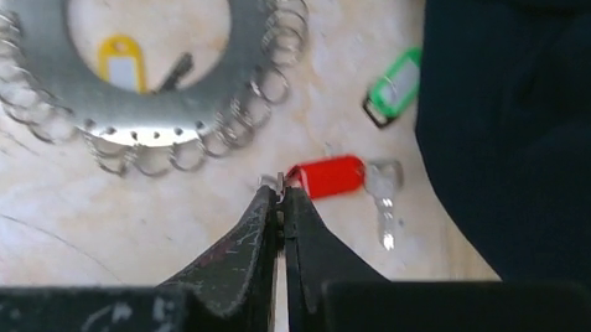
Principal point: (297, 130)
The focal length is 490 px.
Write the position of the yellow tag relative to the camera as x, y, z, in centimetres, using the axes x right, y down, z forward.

(-9.4, -4.2, 25.8)

